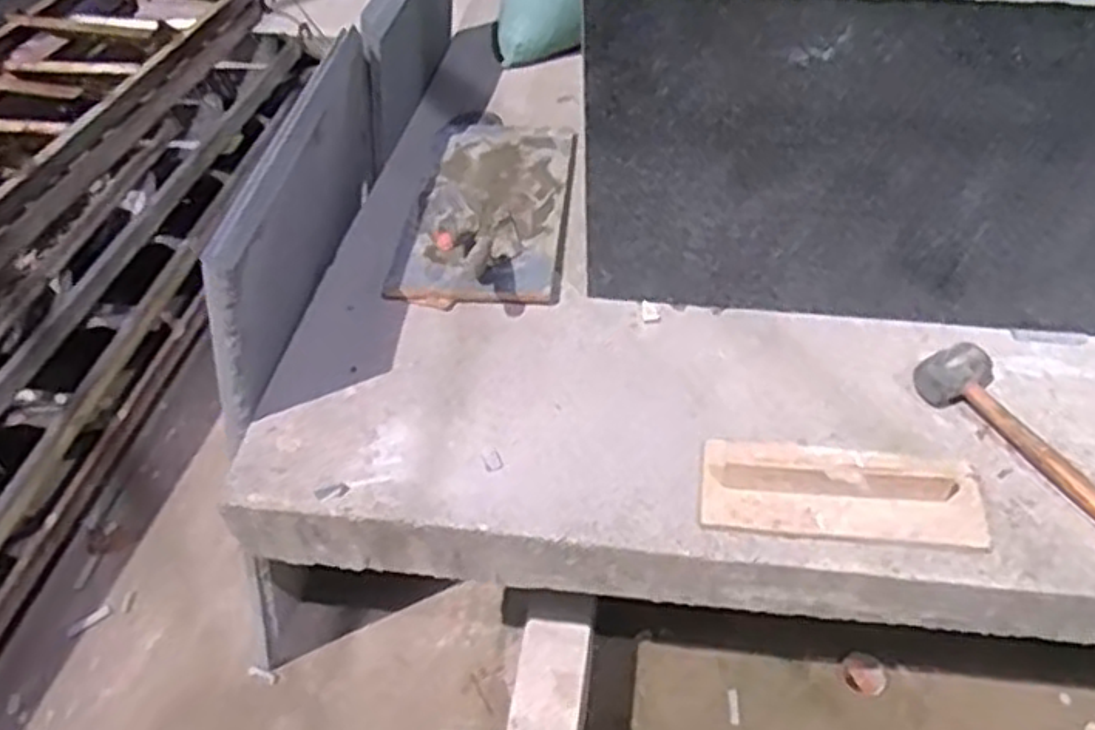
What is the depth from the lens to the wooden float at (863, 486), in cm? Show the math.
Edge pixels: (701, 483), (983, 505)
Actual size across the line of sight: about 35.0 cm
Size in the image = sqrt((983 - 701)^2 + (505 - 483)^2) = 283 px
Focal length: about 900 px
Depth = focal length * actual size / size in the image = 900 * 35.0 / 283 = 111.3 cm
